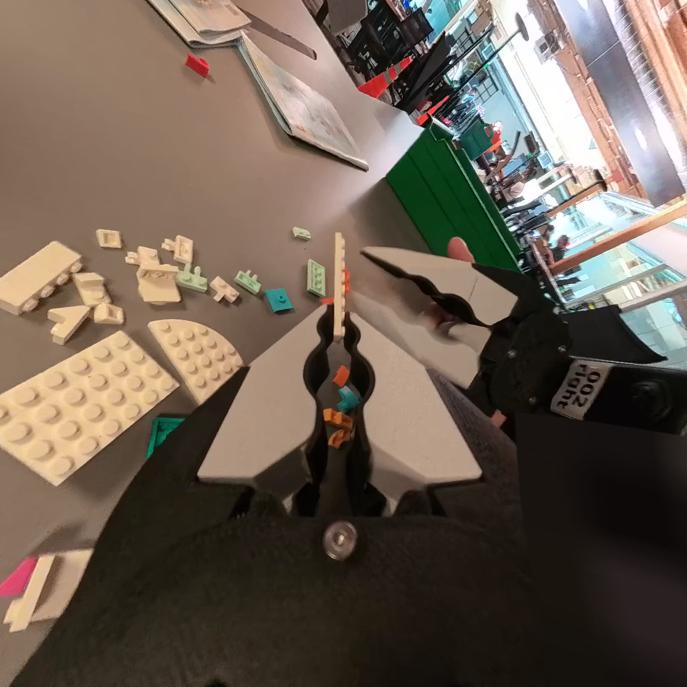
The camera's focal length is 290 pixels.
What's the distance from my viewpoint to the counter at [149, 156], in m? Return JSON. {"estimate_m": 0.177}
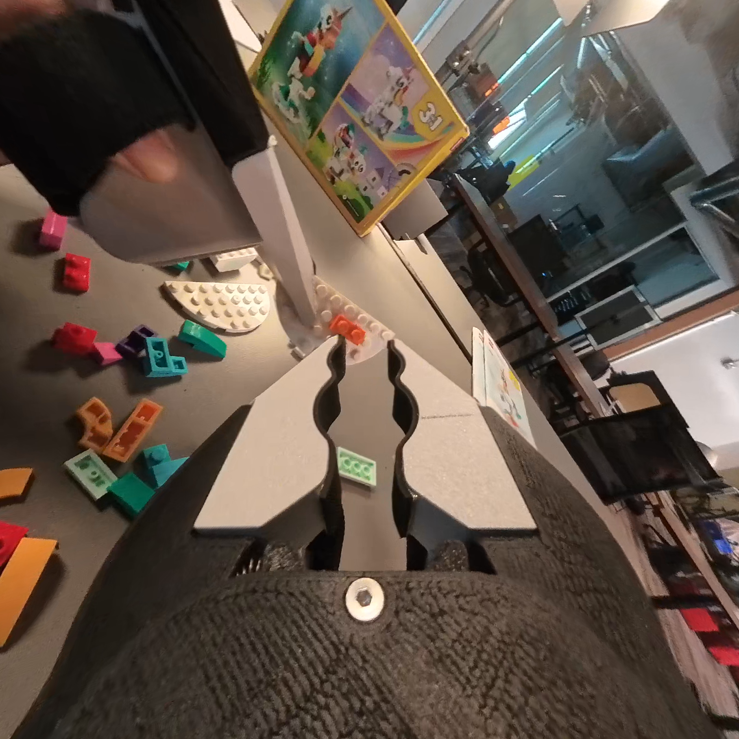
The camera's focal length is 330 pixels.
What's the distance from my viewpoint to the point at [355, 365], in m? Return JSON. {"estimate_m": 0.261}
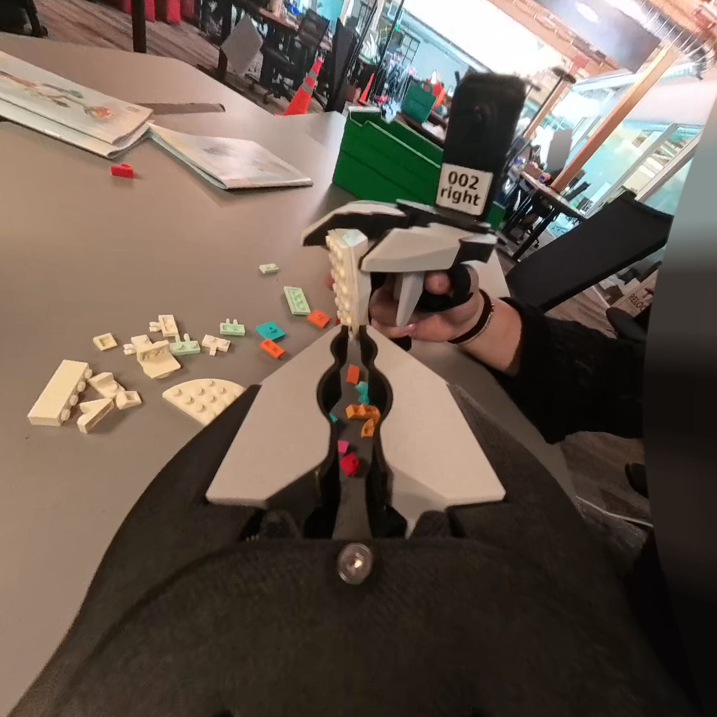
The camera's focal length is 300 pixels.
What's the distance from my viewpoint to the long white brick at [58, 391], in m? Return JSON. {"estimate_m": 0.140}
